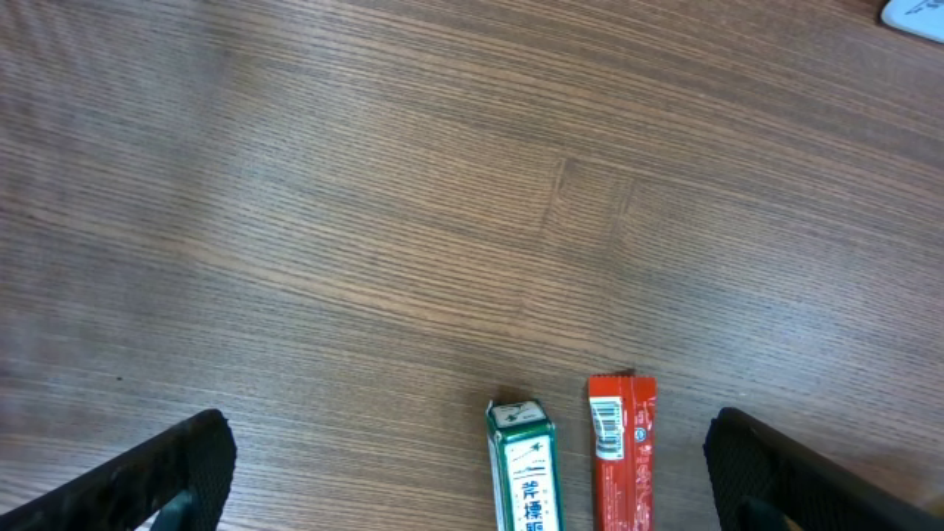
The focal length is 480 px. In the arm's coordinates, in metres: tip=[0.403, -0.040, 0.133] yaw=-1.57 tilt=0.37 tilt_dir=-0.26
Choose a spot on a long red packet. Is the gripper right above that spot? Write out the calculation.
Long red packet: pixel (620, 457)
Where the gripper would land: (442, 306)
Error right in the image ≈ 0.092 m
Error up in the image ≈ -0.079 m
Image right, in the arm's axes = (cos(yaw), sin(yaw)) = (cos(-1.57), sin(-1.57)) = (0.001, -1.000)
Image up, in the arm's axes = (-sin(yaw), cos(yaw)) = (1.000, 0.001)
Move = error right · image right + error up · image up = 0.092 · (0.001, -1.000) + (-0.079) · (1.000, 0.001) = (-0.079, -0.092) m
Goal = tip + move = (0.403, -0.040) + (-0.079, -0.092) = (0.324, -0.132) m
Distance to move = √((-0.079)² + (-0.092)²) = 0.121 m
Lined up (within 0.02 m)? 0.121 ≥ 0.02, so no
